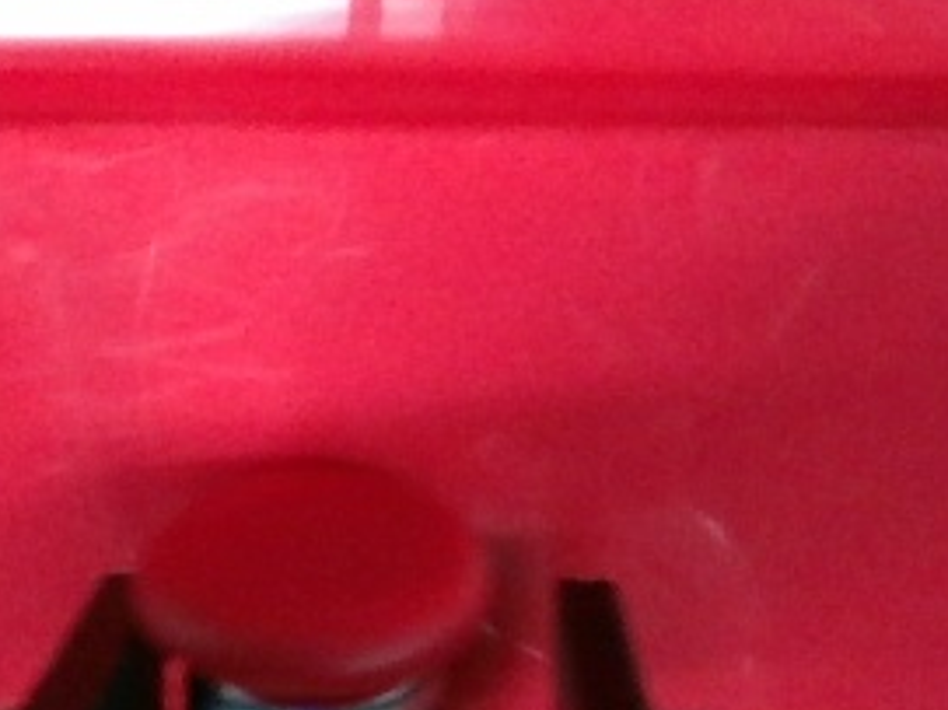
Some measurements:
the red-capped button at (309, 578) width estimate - 37 mm
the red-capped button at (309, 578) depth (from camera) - 141 mm
